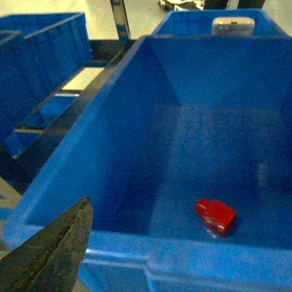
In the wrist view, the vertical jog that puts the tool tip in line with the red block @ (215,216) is 18.3 cm down.
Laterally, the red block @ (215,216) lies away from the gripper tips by 4.7 cm to the right.
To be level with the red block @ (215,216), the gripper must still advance 17.8 cm.
